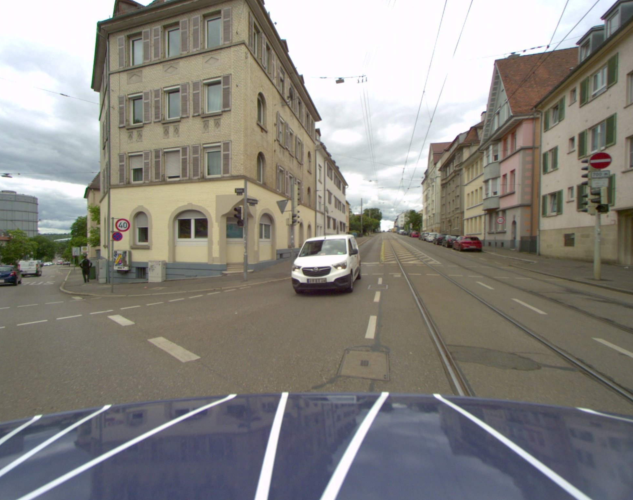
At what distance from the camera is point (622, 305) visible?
851cm

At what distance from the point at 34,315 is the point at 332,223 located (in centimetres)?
2983

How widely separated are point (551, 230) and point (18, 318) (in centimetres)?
2774

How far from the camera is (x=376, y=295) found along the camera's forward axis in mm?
9694

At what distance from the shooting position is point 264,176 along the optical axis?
15.8m

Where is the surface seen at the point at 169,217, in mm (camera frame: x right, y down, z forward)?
(-7444, -1603, 14030)

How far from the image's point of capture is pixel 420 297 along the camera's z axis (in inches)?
363

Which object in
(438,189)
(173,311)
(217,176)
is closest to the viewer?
(173,311)

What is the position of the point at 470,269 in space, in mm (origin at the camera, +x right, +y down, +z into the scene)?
(7840, 1019, 16434)

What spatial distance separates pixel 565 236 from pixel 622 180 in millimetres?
5187

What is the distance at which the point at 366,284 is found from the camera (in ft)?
39.2

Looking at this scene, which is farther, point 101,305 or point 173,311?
point 101,305

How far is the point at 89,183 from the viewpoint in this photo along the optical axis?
3358 centimetres

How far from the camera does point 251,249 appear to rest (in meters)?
14.3

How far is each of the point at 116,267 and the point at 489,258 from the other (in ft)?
83.6

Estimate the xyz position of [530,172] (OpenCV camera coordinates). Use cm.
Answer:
(1669, -616, 2543)

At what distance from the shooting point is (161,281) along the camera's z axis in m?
13.8

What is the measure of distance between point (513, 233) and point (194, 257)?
26410 mm

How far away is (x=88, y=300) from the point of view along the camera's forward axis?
37.1 ft

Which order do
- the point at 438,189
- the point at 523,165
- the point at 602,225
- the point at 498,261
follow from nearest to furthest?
the point at 602,225
the point at 498,261
the point at 523,165
the point at 438,189

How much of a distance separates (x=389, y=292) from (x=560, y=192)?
17087mm

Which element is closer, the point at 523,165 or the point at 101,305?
the point at 101,305

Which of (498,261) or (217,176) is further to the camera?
(498,261)
